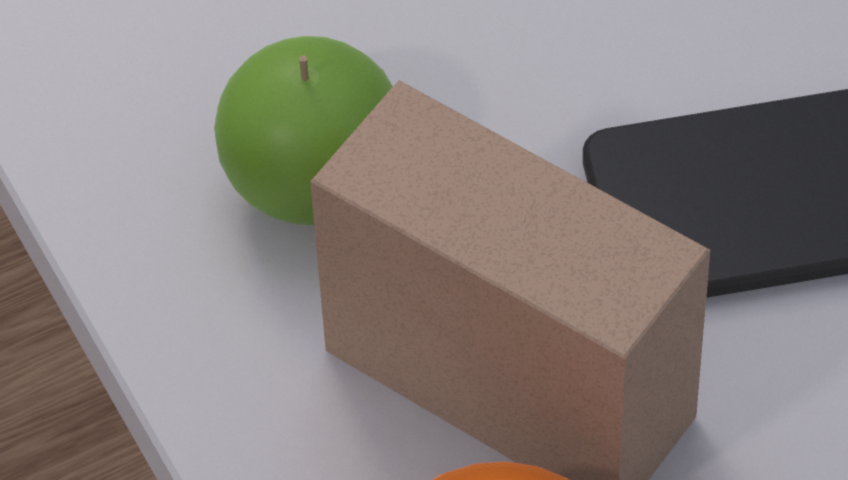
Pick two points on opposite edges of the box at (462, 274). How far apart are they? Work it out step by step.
Actual span ≈ 14.4 cm
Edges: (311, 191), (697, 402)
Span in the image = sqrt((697 - 311)^2 + (402 - 191)^2) = 440 px
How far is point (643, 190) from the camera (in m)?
1.109
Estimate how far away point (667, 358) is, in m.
1.006
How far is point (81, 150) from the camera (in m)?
1.134
